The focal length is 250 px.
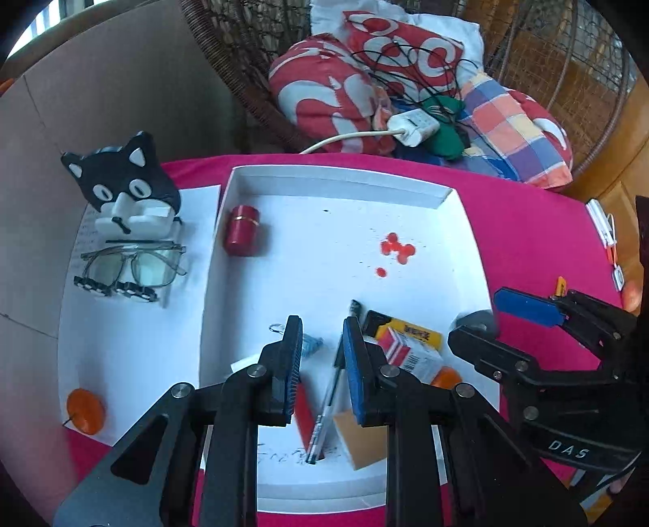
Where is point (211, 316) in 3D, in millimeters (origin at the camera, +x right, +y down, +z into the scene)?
(-87, 40, 183)

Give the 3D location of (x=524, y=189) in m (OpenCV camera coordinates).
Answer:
(0.406, -0.153, 0.360)

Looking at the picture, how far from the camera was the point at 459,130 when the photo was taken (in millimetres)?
454

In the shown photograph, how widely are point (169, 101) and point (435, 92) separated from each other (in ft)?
2.240

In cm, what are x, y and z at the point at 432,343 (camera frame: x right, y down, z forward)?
(10.3, 7.3, 21.0)

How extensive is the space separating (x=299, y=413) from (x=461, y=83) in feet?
2.769

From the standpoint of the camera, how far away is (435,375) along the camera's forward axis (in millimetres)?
175

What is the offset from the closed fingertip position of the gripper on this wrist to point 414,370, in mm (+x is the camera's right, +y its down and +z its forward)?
(73, 47, 42)

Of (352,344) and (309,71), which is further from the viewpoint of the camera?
(309,71)

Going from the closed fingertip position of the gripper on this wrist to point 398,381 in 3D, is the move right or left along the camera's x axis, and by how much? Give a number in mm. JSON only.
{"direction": "right", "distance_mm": 26}

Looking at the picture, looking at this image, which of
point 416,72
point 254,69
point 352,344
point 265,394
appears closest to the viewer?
point 265,394

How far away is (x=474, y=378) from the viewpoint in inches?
8.15

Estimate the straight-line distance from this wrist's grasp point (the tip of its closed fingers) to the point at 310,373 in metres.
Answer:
0.089

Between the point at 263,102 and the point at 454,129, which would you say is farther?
the point at 454,129

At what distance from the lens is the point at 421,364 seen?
173 mm

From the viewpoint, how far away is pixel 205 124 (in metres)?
0.625

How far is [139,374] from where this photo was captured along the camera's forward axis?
17.1 cm

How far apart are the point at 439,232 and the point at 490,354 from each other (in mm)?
206

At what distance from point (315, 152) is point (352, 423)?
0.305 m

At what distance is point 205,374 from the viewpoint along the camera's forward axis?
16.0 cm

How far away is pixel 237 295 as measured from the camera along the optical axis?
0.217 meters

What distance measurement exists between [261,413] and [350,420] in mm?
109

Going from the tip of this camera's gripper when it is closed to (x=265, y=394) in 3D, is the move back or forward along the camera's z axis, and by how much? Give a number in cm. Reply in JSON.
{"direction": "back", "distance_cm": 5.8}

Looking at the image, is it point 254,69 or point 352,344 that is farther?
point 254,69

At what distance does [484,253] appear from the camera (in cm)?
27.9

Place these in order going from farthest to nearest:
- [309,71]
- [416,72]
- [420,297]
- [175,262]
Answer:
[416,72], [309,71], [420,297], [175,262]

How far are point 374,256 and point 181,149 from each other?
54.3 cm
